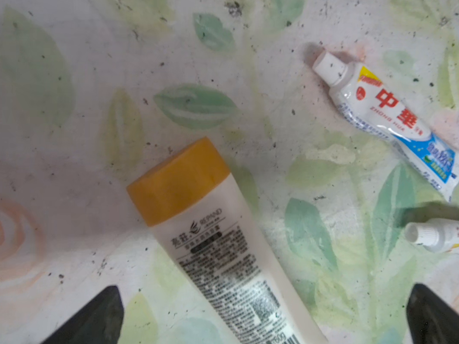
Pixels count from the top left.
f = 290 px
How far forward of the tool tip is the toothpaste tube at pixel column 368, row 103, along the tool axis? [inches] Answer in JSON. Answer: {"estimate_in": 2.8}
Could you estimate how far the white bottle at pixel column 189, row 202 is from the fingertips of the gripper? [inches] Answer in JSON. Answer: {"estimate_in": 1.9}
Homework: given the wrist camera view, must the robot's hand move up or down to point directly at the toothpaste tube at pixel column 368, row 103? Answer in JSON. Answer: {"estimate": "up"}
